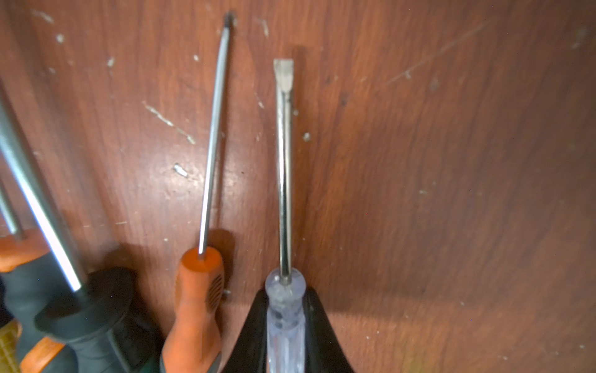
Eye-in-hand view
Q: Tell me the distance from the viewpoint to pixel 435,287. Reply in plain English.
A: The depth of pixel 435,287 is 3.4in.
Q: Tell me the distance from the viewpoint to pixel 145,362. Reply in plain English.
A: The depth of pixel 145,362 is 3.8in.
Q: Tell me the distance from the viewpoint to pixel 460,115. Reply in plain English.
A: The depth of pixel 460,115 is 2.4in.
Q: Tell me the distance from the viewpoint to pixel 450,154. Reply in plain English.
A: The depth of pixel 450,154 is 2.6in.
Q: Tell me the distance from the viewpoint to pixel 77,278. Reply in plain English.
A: The depth of pixel 77,278 is 3.1in.
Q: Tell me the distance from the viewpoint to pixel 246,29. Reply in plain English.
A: The depth of pixel 246,29 is 2.2in.
